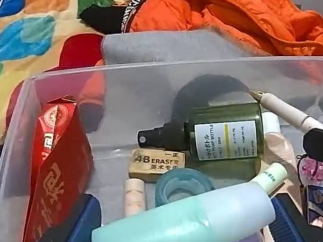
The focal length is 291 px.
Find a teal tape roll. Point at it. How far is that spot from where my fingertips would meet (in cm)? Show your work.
Where the fingertips would meet: pixel (185, 199), depth ≈ 13.1 cm
Teal tape roll: pixel (182, 189), depth ≈ 18.9 cm
Ahead = object depth - fingertip depth = 18.9 - 13.1 = 5.8 cm
Right of the fingertips ≈ -0.2 cm
Down from the fingertips ≈ 0.9 cm
Distance = √(ahead² + right² + down²) = √(5.8² + (-0.2)² + 0.9²) = 5.9 cm
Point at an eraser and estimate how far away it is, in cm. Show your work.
Pixel: (159, 160)
Edges: (129, 162), (183, 167)
Size in the image = √((183 - 129)² + (167 - 162)²) = 54 px
Real size ≈ 3.9 cm
Depth = focal length × real size / size in the image = 291 × 3.9 / 54 = 21.0 cm
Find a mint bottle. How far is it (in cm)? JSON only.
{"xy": [180, 229], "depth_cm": 9.9}
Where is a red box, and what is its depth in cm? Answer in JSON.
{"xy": [57, 168], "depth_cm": 15.7}
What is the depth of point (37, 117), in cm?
17.2
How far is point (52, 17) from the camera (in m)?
0.54
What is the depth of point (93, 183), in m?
0.20
